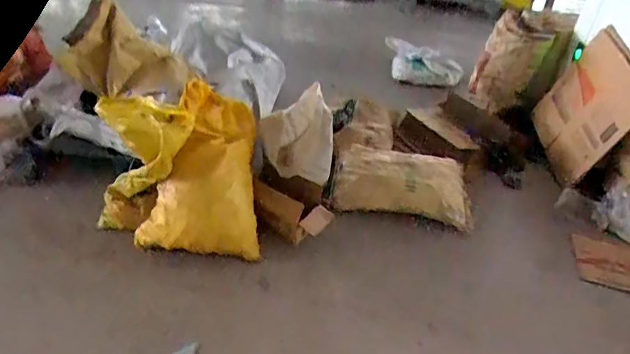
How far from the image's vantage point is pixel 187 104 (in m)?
1.782

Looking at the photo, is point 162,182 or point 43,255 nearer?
point 162,182

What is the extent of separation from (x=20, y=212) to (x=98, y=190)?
0.986ft

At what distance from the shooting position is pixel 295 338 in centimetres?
181.9

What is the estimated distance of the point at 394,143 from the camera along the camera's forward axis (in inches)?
97.94

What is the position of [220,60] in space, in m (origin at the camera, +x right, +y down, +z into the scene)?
(-0.427, -0.524, 2.158)

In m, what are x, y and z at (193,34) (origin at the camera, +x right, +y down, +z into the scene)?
(-0.576, -0.675, 2.260)

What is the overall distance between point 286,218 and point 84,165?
918mm

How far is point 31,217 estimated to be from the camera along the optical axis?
194.3cm

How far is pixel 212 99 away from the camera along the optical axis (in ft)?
5.853

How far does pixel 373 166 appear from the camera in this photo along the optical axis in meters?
2.157

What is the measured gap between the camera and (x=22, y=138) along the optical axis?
6.675ft

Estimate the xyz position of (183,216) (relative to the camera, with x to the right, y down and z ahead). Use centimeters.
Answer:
(-48.3, 14.5, 175.7)

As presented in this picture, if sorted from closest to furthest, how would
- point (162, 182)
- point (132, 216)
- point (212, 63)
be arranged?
point (162, 182) → point (132, 216) → point (212, 63)

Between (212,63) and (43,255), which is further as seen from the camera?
(212,63)

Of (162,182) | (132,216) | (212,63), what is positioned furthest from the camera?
(212,63)

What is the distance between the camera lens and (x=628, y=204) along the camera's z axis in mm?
2321

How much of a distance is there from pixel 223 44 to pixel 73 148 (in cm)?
85.7

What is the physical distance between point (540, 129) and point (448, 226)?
0.795 metres

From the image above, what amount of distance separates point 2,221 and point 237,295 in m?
0.990

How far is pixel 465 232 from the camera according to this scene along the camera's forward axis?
2.253m

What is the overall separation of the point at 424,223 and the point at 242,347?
37.73 inches

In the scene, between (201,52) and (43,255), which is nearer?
(43,255)
